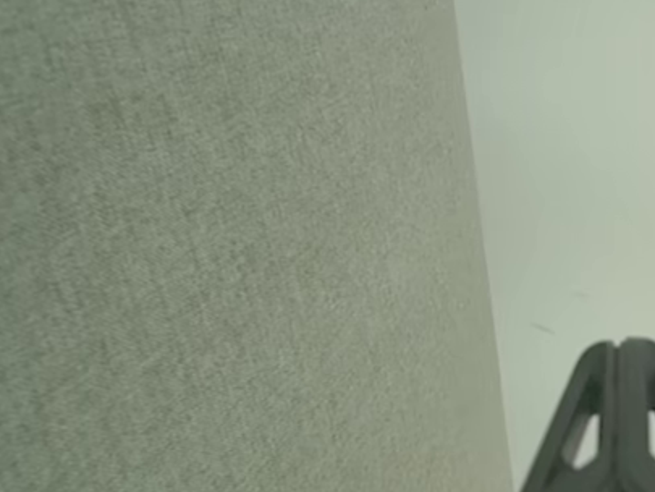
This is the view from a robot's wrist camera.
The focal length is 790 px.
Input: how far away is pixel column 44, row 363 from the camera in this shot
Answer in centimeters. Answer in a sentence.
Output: From the lens, pixel column 44, row 363 is about 18.9 cm away.
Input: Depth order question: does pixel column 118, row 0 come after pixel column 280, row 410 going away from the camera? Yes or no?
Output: no
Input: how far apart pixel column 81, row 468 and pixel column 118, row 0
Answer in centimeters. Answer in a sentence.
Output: The direct distance between pixel column 81, row 468 and pixel column 118, row 0 works out to 10.9 cm.
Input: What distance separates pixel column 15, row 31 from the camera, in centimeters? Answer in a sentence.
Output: The picture puts pixel column 15, row 31 at a depth of 18.9 cm.
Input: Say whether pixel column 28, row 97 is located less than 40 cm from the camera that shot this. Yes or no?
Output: yes
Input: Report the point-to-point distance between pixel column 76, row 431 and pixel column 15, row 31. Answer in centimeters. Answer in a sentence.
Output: From pixel column 76, row 431 to pixel column 15, row 31 it is 8.3 cm.
